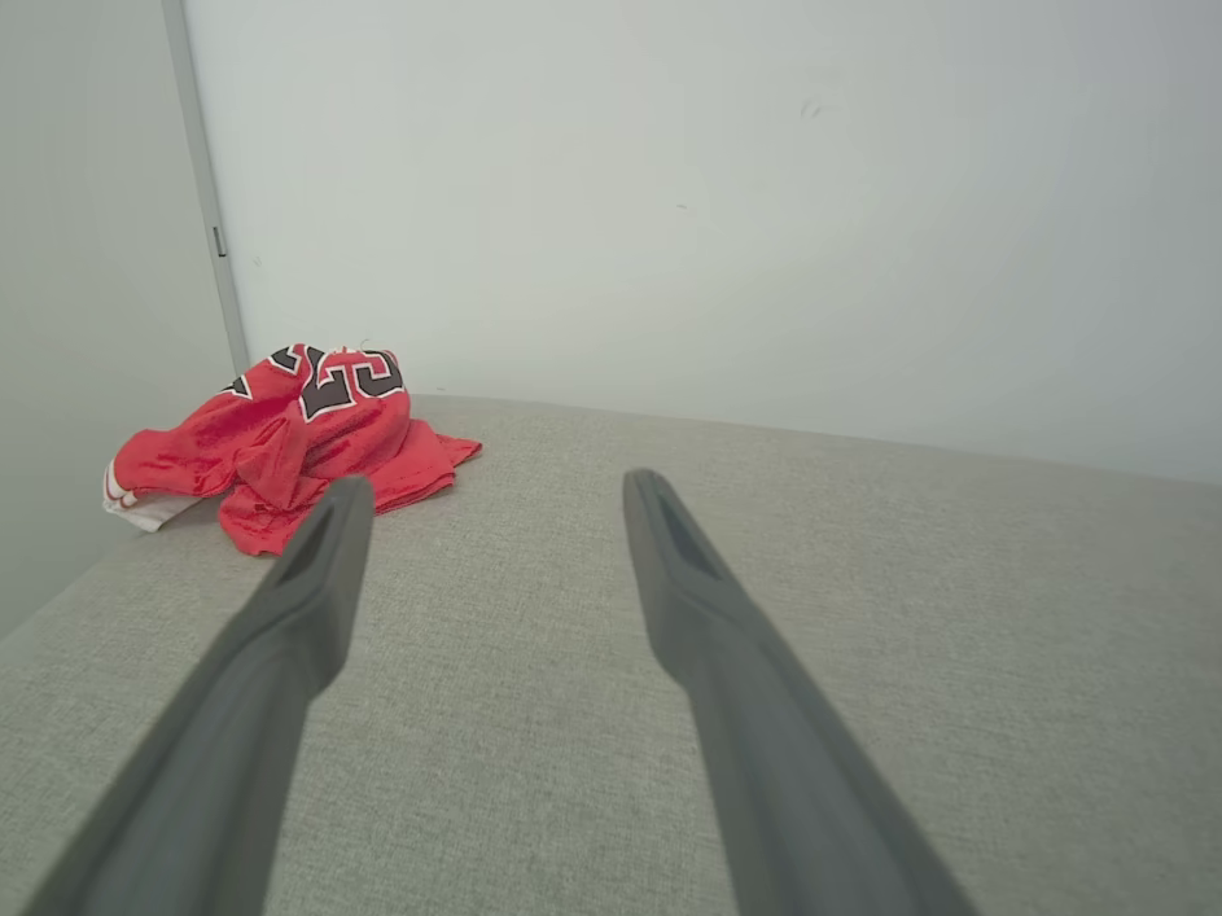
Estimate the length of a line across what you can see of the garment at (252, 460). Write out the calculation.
Real span ≈ 19.3 cm
Opposite edges: (113, 513), (408, 402)
Apparent span = √((408 - 113)² + (513 - 402)²) = 315 px
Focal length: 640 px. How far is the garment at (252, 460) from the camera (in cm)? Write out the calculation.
Depth = focal length × real span / apparent span = 640 × 19.3 / 315 = 39.2 cm
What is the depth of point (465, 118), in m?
0.653
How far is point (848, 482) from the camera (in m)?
0.422
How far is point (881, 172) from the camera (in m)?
0.584
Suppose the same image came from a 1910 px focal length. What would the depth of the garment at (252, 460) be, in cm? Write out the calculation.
Depth = focal length × real span / apparent span = 1910 × 19.3 / 315 = 117.0 cm
